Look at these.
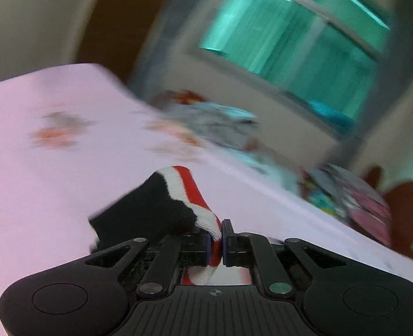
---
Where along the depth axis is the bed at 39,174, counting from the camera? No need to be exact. About 22 cm.
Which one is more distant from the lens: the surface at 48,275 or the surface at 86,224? The surface at 86,224 is the farther one.
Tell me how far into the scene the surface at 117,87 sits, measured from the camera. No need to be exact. Somewhere near 53 cm.
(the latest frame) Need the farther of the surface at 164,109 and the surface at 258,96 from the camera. The surface at 258,96 is the more distant one.
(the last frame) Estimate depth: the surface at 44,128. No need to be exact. Its depth is about 29 cm.
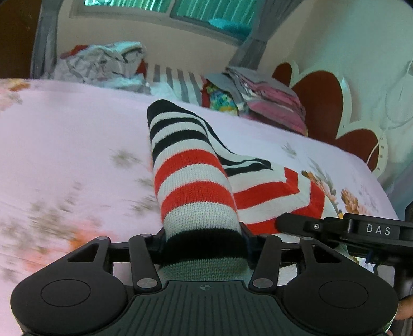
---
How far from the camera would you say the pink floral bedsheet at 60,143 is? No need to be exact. 26 cm or so.
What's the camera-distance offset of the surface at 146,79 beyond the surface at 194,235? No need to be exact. Depth difference is 111 cm.
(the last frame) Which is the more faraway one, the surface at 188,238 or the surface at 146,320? The surface at 188,238, it's more distant.
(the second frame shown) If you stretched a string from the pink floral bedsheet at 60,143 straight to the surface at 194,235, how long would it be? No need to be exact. 29 cm
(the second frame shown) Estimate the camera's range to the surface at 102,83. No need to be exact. Approximately 89 cm.
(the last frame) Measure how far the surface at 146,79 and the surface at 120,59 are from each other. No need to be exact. I'd say 24 cm.
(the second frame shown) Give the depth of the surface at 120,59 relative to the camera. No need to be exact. Roughly 105 cm.
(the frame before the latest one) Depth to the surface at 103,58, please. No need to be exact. Estimated at 174 cm.
